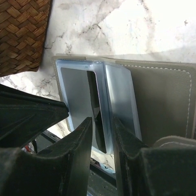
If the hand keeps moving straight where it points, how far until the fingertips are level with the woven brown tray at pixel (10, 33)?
Roughly 7 cm.
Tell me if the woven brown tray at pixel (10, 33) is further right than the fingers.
No.
